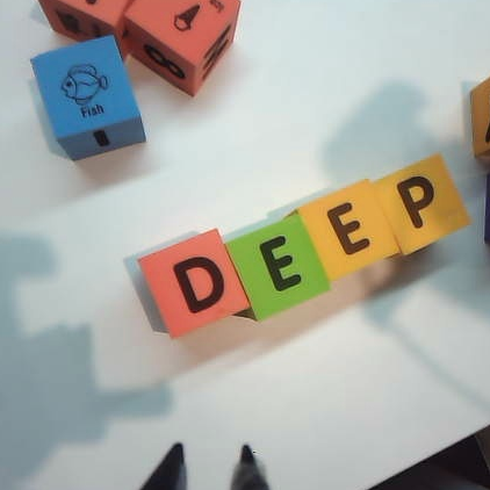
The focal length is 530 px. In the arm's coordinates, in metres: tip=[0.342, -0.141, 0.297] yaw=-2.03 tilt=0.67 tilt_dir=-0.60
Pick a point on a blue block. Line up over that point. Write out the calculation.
Blue block: at (81, 78)
Spot straight below the gripper: (204, 371)
Error right in the picture ≈ -0.076 m
Error up in the picture ≈ 0.168 m
Picture right, in the arm's axes = (cos(yaw), sin(yaw)) = (cos(-2.03), sin(-2.03)) = (-0.443, -0.896)
Picture up, in the arm's axes = (-sin(yaw), cos(yaw)) = (0.896, -0.443)
Move = error right × picture right + error up × picture up = -0.076 × (-0.443, -0.896) + 0.168 × (0.896, -0.443) = (0.184, -0.006) m
Target = tip + move = (0.342, -0.141) + (0.184, -0.006) = (0.526, -0.147) m
Length of the move = √(0.184² + (-0.006)²) = 0.184 m
Lined up before moving (within 0.02 m)? 0.184 ≥ 0.02, so no
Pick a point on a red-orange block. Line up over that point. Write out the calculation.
Red-orange block: at (192, 279)
Spot straight below the gripper: (204, 371)
Error right in the picture ≈ -0.010 m
Error up in the picture ≈ 0.055 m
Picture right, in the arm's axes = (cos(yaw), sin(yaw)) = (cos(-2.03), sin(-2.03)) = (-0.443, -0.896)
Picture up, in the arm's axes = (-sin(yaw), cos(yaw)) = (0.896, -0.443)
Move = error right × picture right + error up × picture up = -0.010 × (-0.443, -0.896) + 0.055 × (0.896, -0.443) = (0.054, -0.015) m
Target = tip + move = (0.342, -0.141) + (0.054, -0.015) = (0.396, -0.156) m
Length of the move = √(0.054² + (-0.015)²) = 0.056 m
Lined up before moving (within 0.02 m)? 0.056 ≥ 0.02, so no
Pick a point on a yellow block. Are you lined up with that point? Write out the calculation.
Yellow block: at (419, 197)
Spot straight below the gripper: (204, 371)
Error right in the picture ≈ 0.130 m
Error up in the picture ≈ 0.112 m
Picture right, in the arm's axes = (cos(yaw), sin(yaw)) = (cos(-2.03), sin(-2.03)) = (-0.443, -0.896)
Picture up, in the arm's axes = (-sin(yaw), cos(yaw)) = (0.896, -0.443)
Move = error right × picture right + error up × picture up = 0.130 × (-0.443, -0.896) + 0.112 × (0.896, -0.443) = (0.043, -0.166) m
Target = tip + move = (0.342, -0.141) + (0.043, -0.166) = (0.385, -0.307) m
Length of the move = √(0.043² + (-0.166)²) = 0.171 m
Lined up (within 0.02 m)? 0.171 ≥ 0.02, so no
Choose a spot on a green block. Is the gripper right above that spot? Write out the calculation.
Green block: at (274, 258)
Spot straight below the gripper: (204, 371)
Error right in the picture ≈ 0.039 m
Error up in the picture ≈ 0.070 m
Picture right, in the arm's axes = (cos(yaw), sin(yaw)) = (cos(-2.03), sin(-2.03)) = (-0.443, -0.896)
Picture up, in the arm's axes = (-sin(yaw), cos(yaw)) = (0.896, -0.443)
Move = error right × picture right + error up × picture up = 0.039 × (-0.443, -0.896) + 0.070 × (0.896, -0.443) = (0.045, -0.066) m
Target = tip + move = (0.342, -0.141) + (0.045, -0.066) = (0.387, -0.207) m
Length of the move = √(0.045² + (-0.066)²) = 0.080 m
Lined up (within 0.02 m)? 0.080 ≥ 0.02, so no
